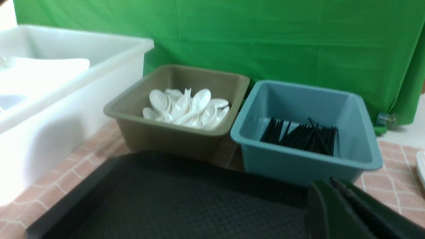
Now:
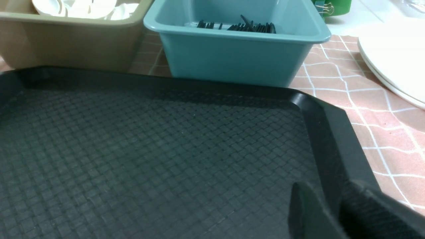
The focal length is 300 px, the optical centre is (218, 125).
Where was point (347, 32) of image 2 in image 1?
[408, 141]
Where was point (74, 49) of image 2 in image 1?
[177, 144]
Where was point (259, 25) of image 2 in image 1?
[323, 127]
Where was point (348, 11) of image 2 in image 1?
[411, 121]
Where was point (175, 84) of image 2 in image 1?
[246, 179]
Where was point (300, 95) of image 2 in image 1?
hidden
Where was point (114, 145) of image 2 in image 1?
[197, 227]
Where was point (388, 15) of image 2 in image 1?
out of view
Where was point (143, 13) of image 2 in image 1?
[231, 125]
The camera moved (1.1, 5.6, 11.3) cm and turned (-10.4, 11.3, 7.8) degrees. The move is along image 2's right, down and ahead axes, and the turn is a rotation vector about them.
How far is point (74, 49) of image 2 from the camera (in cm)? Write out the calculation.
Match in image 1: (177, 144)
Lens distortion: small
With the camera's turn undone = (177, 144) rotated by (10.4, -11.3, -7.8) degrees = (113, 99)
Parallax in y = 99 - 49 = 50 px
Pixels from centre = 99 - 125 = -26 px
Depth = (focal length * move down - pixels from centre * move ahead) / parallax = (300 * 5.6 - (-26) * 11.3) / 50 = (1680 - (-293.8)) / 50 = 1973.8 / 50 = 39.5 cm
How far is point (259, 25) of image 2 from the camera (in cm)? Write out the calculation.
Match in image 1: (323, 127)
Lens distortion: small
With the camera's turn undone = (323, 127) rotated by (10.4, -11.3, -7.8) degrees = (257, 63)
Parallax in y = 63 - 25 = 38 px
Pixels from centre = 63 - 125 = -62 px
Depth = (focal length * move down - pixels from centre * move ahead) / parallax = (300 * 5.6 - (-62) * 11.3) / 38 = (1680 - (-700.6)) / 38 = 2380.6 / 38 = 62.6 cm
